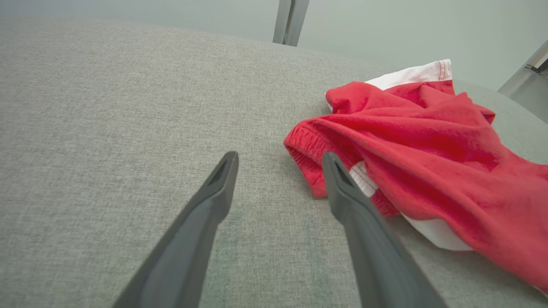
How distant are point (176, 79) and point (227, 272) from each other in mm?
182

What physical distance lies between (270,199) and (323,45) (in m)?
0.63

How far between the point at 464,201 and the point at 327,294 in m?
0.09

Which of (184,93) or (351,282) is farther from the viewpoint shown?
(184,93)

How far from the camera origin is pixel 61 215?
0.362ft

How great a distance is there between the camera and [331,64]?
31.2cm

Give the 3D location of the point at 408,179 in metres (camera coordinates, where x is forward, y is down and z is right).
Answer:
(0.119, 0.020, 0.078)

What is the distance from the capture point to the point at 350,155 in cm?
13.8

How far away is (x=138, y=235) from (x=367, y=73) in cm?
33.8

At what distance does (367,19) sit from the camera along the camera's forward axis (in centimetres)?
60.0

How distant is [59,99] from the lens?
16.2 centimetres

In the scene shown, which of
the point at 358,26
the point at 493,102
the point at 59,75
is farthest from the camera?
the point at 358,26

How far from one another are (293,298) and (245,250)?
3.7 cm

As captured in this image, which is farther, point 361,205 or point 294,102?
point 294,102

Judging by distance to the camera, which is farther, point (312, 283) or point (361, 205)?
point (312, 283)

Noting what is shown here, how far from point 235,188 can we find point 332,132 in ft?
0.25

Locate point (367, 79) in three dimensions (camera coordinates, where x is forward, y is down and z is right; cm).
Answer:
(29.5, -9.5, 13.2)

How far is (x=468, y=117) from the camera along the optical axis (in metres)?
0.15

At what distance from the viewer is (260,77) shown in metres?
0.24

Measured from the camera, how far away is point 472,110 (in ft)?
0.50

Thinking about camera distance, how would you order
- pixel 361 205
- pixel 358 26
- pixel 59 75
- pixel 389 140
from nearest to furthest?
1. pixel 361 205
2. pixel 389 140
3. pixel 59 75
4. pixel 358 26

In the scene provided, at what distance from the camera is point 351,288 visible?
0.391 feet

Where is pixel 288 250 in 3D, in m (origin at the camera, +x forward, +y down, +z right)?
(0.125, 0.063, 0.009)
